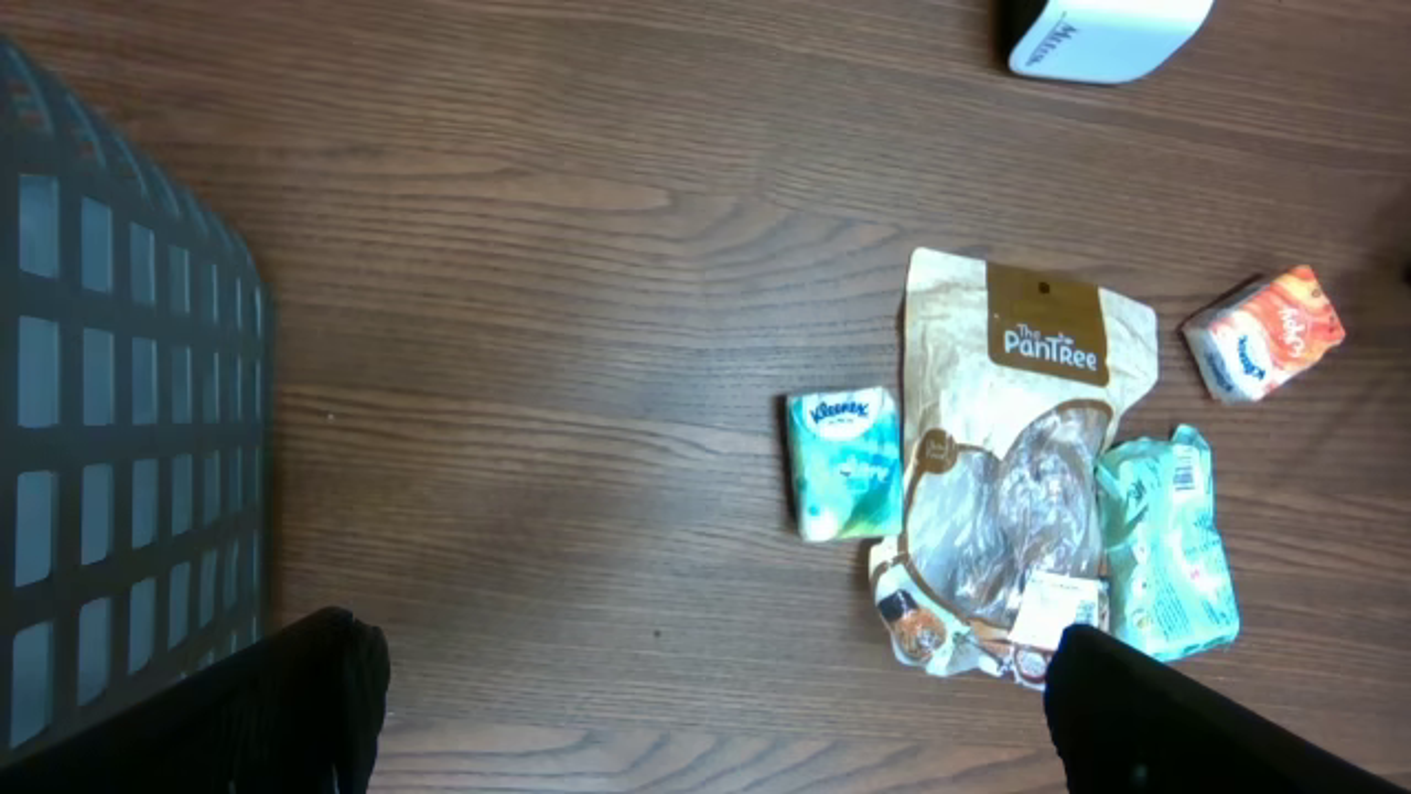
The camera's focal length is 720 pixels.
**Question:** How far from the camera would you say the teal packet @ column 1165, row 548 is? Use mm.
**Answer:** 393 millimetres

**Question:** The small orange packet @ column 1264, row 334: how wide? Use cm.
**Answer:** 8.0 centimetres

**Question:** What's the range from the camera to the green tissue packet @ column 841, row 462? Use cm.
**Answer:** 36.0 centimetres

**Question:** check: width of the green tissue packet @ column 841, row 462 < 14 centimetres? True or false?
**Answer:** true

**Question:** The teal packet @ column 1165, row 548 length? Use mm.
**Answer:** 120 millimetres

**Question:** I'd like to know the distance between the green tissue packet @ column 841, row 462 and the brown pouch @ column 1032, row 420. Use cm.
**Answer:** 10.7 centimetres

